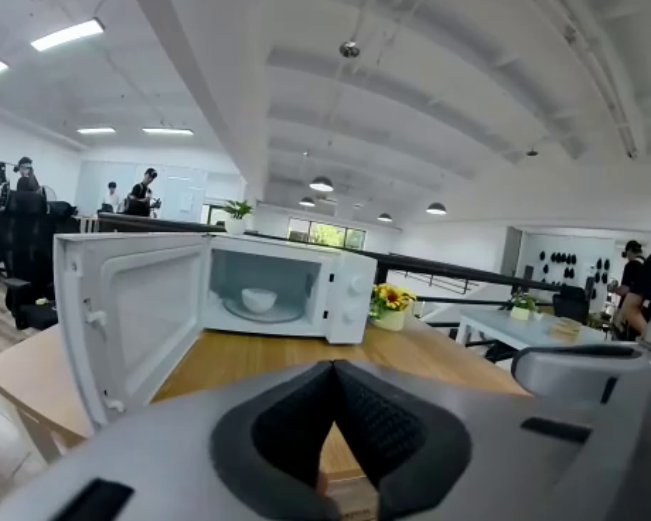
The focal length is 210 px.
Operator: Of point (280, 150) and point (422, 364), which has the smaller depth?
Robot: point (422, 364)
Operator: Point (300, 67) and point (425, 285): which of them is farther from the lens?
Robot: point (425, 285)
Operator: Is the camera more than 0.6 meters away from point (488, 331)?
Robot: yes
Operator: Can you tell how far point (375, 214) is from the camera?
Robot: ~6.48 meters
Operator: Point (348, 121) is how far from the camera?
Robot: ~3.92 meters
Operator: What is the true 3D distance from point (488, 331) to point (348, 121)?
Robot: ~4.43 meters
